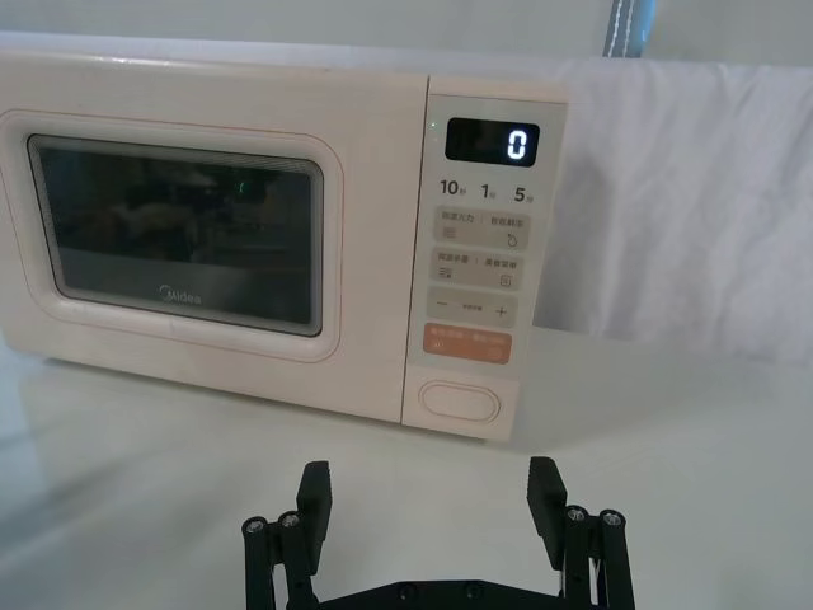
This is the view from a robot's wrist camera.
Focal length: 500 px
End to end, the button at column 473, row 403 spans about 2.2 in.
